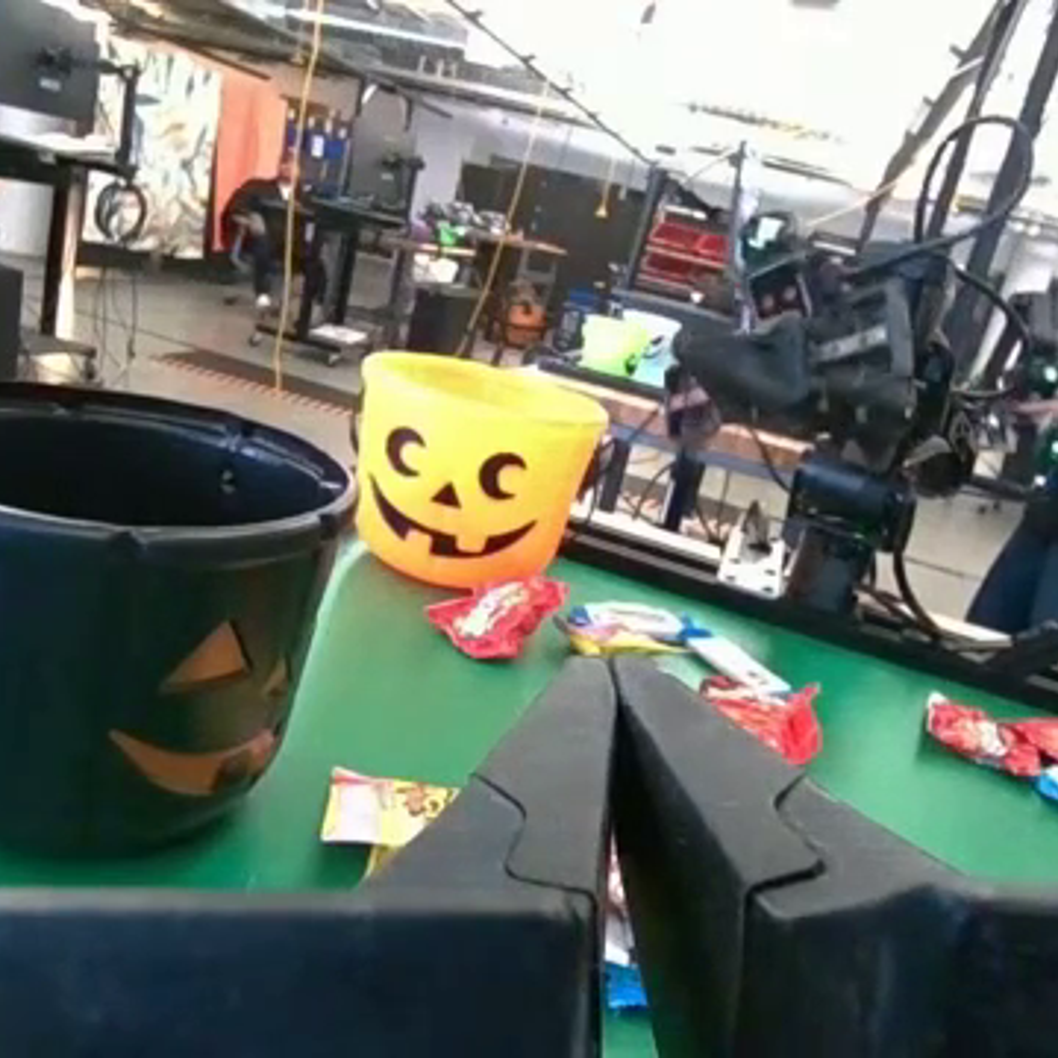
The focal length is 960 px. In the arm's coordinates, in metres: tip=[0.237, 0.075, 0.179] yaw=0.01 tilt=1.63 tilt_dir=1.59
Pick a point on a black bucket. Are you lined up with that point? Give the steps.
Black bucket: pixel (95, 530)
Where the gripper would land if lowered vertically: below the image
Error right in the image ≈ -0.124 m
Error up in the image ≈ 0.155 m
Image right, in the arm's axes = (cos(yaw), sin(yaw)) = (cos(0.01), sin(0.01)) = (1.000, 0.010)
Image up, in the arm's axes = (-sin(yaw), cos(yaw)) = (-0.010, 1.000)
Move = error right × image right + error up × image up = -0.124 × (1.000, 0.010) + 0.155 × (-0.010, 1.000) = (-0.126, 0.154) m
Target = tip + move = (0.237, 0.075) + (-0.126, 0.154) = (0.111, 0.229) m
Distance to move = √((-0.126)² + 0.154²) = 0.199 m
Lined up (within 0.02 m)? 0.199 ≥ 0.02, so no
